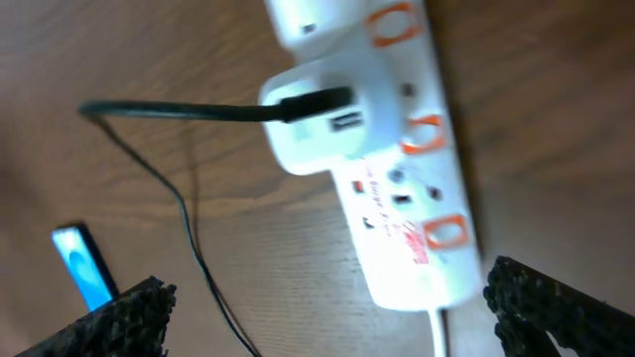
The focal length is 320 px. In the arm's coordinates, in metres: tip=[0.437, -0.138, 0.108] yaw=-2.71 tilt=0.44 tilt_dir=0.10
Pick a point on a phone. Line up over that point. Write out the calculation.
Phone: pixel (73, 242)
Where the gripper would land: (383, 199)
Error right in the picture ≈ -0.364 m
Error up in the picture ≈ -0.122 m
Picture right, in the arm's axes = (cos(yaw), sin(yaw)) = (cos(-2.71), sin(-2.71)) = (-0.908, -0.418)
Picture up, in the arm's axes = (-sin(yaw), cos(yaw)) = (0.418, -0.908)
Move = error right × picture right + error up × picture up = -0.364 × (-0.908, -0.418) + (-0.122) × (0.418, -0.908) = (0.280, 0.263) m
New position = tip + move = (0.437, -0.138) + (0.280, 0.263) = (0.717, 0.125) m
Distance to move = √(0.280² + 0.263²) = 0.384 m
Already lined up (within 0.02 m)? 0.384 ≥ 0.02, so no
